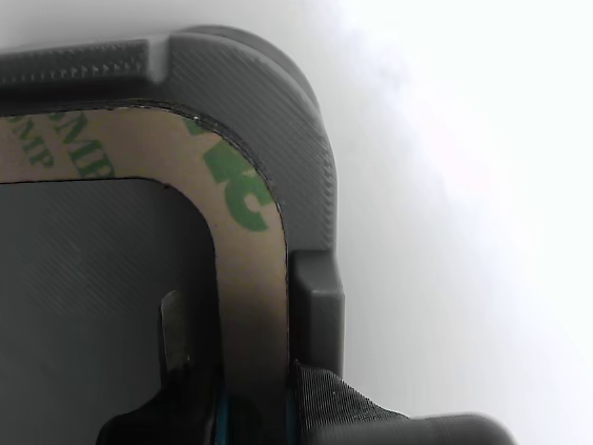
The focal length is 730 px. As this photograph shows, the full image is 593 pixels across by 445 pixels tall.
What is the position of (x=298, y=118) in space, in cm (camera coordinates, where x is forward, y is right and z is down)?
(13.9, 0.0, -2.0)

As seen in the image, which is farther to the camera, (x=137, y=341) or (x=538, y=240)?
(x=538, y=240)

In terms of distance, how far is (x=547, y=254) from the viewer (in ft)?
0.661

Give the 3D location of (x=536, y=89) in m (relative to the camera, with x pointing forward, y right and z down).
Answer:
(0.186, 0.066, -0.037)

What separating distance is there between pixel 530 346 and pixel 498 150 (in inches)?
2.49

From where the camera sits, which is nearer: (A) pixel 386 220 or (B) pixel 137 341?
(B) pixel 137 341

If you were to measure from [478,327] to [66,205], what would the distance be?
12.6 centimetres

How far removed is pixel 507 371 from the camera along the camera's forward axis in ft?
0.700

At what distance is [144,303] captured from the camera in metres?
0.150

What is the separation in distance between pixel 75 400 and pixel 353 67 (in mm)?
108

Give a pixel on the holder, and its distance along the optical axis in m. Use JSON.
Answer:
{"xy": [302, 139], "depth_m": 0.140}

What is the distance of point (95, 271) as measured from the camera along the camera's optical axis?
0.148 meters

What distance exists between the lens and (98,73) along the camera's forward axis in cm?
11.3

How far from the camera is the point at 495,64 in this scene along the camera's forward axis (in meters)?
0.184

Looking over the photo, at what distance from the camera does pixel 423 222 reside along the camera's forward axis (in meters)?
0.197

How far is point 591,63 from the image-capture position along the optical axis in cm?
18.4

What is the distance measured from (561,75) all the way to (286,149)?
92 millimetres
